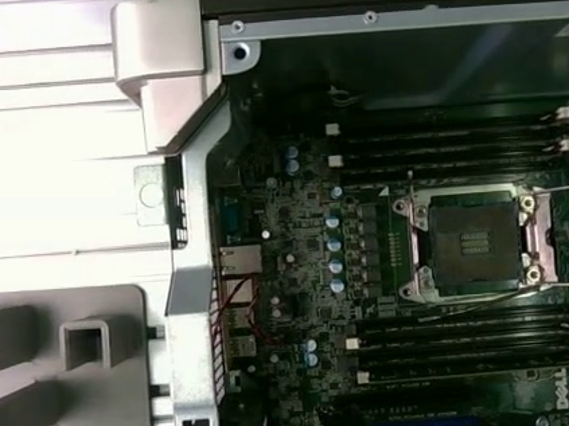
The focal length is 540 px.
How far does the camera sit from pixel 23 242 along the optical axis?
0.37 m

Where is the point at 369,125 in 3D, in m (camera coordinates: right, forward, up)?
(0.055, 0.348, 0.056)

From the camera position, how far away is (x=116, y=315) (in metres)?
0.36

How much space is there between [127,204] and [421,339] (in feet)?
0.71

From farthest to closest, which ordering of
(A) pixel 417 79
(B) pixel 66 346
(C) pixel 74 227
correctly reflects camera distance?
(C) pixel 74 227, (B) pixel 66 346, (A) pixel 417 79

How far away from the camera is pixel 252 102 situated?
296mm

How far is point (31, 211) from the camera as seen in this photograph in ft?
1.23

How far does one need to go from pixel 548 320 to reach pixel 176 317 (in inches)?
9.97

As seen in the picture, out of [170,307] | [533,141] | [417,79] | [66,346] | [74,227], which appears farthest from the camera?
[74,227]

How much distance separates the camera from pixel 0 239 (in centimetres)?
37.4

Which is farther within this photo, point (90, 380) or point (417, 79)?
point (90, 380)

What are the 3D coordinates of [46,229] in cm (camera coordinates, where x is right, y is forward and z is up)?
(-16.4, 37.4, -1.2)

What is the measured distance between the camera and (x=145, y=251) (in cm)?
36.9

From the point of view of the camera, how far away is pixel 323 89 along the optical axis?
296 millimetres

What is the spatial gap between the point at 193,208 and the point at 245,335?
0.452 ft

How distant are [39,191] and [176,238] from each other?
20.6cm

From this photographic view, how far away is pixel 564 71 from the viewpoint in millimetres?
300

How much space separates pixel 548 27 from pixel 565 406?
0.797 feet

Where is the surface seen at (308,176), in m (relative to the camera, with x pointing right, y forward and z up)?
(0.016, 0.349, 0.023)

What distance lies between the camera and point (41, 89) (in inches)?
15.03

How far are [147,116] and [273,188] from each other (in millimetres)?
149

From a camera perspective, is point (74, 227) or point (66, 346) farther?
point (74, 227)

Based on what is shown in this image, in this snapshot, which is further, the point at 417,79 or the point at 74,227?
the point at 74,227
